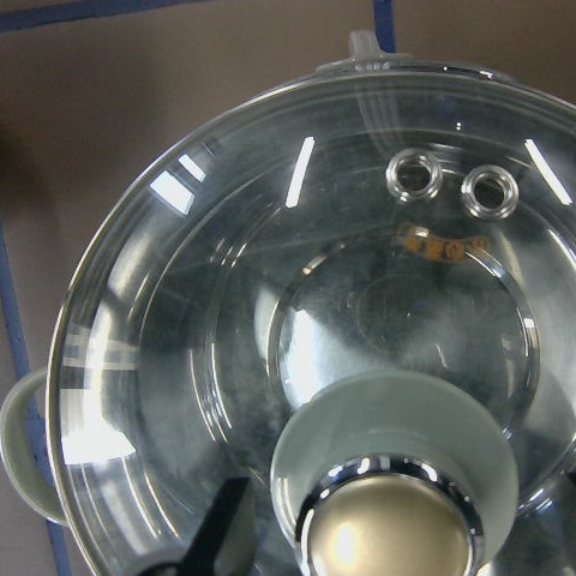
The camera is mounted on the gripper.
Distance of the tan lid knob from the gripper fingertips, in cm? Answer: Around 2.9 cm, I'd say.
